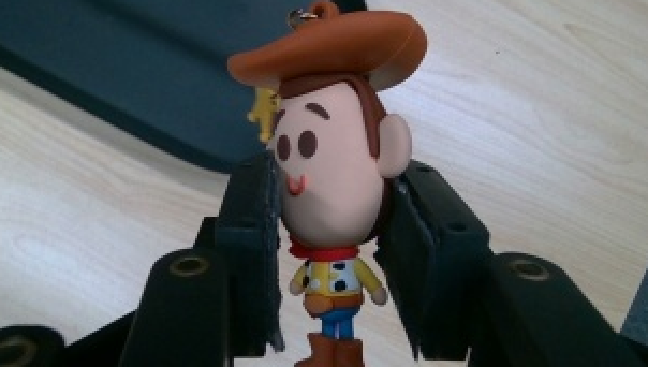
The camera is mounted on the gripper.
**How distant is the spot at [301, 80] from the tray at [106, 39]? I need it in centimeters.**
23.9 centimetres

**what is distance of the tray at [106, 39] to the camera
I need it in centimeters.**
28.4 centimetres

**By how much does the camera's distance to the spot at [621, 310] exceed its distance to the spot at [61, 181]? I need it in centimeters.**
4.4 centimetres

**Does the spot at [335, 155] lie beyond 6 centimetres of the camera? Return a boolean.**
true

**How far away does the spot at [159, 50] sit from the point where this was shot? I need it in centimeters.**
28.8 centimetres

